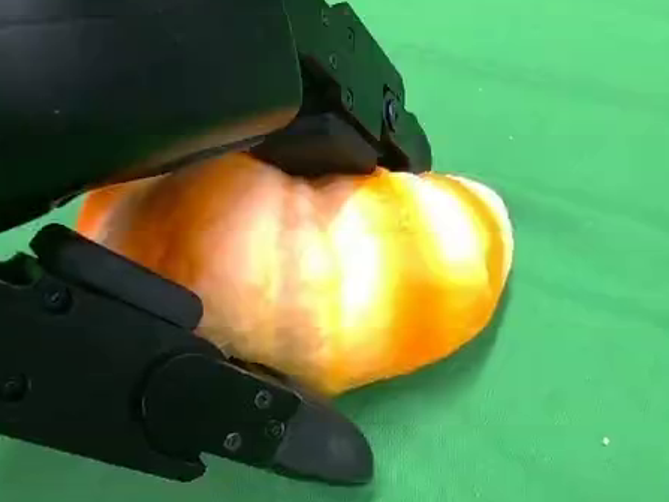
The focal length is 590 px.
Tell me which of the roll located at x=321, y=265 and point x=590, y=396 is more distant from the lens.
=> Point x=590, y=396
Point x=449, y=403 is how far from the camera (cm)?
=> 15.6 centimeters
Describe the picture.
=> A black robotic gripper has its fingers around a shiny, rounded orange and cream item that looks like a bread roll, on a green surface.
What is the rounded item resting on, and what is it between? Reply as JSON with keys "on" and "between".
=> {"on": "green surface", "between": "black gripper fingers"}
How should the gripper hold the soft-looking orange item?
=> Close the fingers gently around its sides so it doesn't get squashed.
